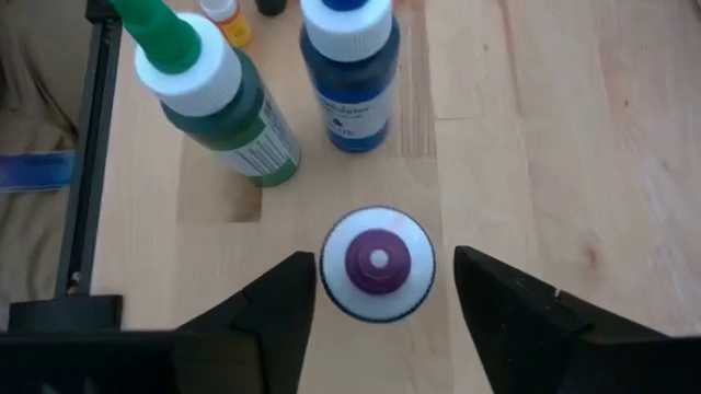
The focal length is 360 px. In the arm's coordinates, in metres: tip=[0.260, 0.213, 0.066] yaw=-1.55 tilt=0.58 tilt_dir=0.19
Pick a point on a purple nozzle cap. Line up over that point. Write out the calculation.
Purple nozzle cap: pixel (378, 258)
Going straight down, the gripper lands at: (386, 259)
Offset right in the image: about -0.001 m
Offset up in the image: about -0.001 m
Image right, in the arm's axes = (cos(yaw), sin(yaw)) = (cos(-1.55), sin(-1.55)) = (0.021, -1.000)
Image up, in the arm's axes = (-sin(yaw), cos(yaw)) = (1.000, 0.021)
Move = offset right * image right + offset up * image up = -0.001 * (0.021, -1.000) + (-0.001) * (1.000, 0.021) = (-0.001, 0.001) m
New position = tip + move = (0.260, 0.213) + (-0.001, 0.001) = (0.259, 0.214) m
Length of the move = sqrt((-0.001)^2 + 0.001^2) = 0.001 m
Lined up to begin with (within 0.02 m)? 0.001 < 0.02, so yes
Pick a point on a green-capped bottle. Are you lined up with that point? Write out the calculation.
Green-capped bottle: pixel (195, 71)
Going straight down, the gripper lands at: (386, 259)
Offset right in the image: about -0.051 m
Offset up in the image: about 0.051 m
Image right, in the arm's axes = (cos(yaw), sin(yaw)) = (cos(-1.55), sin(-1.55)) = (0.021, -1.000)
Image up, in the arm's axes = (-sin(yaw), cos(yaw)) = (1.000, 0.021)
Move = offset right * image right + offset up * image up = -0.051 * (0.021, -1.000) + 0.051 * (1.000, 0.021) = (0.050, 0.052) m
New position = tip + move = (0.260, 0.213) + (0.050, 0.052) = (0.310, 0.265) m
Length of the move = sqrt(0.050^2 + 0.052^2) = 0.072 m
Lined up (within 0.02 m)? 0.072 >= 0.02, so no
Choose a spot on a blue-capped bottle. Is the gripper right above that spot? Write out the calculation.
Blue-capped bottle: pixel (348, 36)
Going straight down, the gripper lands at: (386, 259)
Offset right in the image: about -0.009 m
Offset up in the image: about 0.063 m
Image right, in the arm's axes = (cos(yaw), sin(yaw)) = (cos(-1.55), sin(-1.55)) = (0.021, -1.000)
Image up, in the arm's axes = (-sin(yaw), cos(yaw)) = (1.000, 0.021)
Move = offset right * image right + offset up * image up = -0.009 * (0.021, -1.000) + 0.063 * (1.000, 0.021) = (0.063, 0.010) m
New position = tip + move = (0.260, 0.213) + (0.063, 0.010) = (0.323, 0.223) m
Length of the move = sqrt(0.063^2 + 0.010^2) = 0.064 m
Lined up (within 0.02 m)? 0.064 >= 0.02, so no
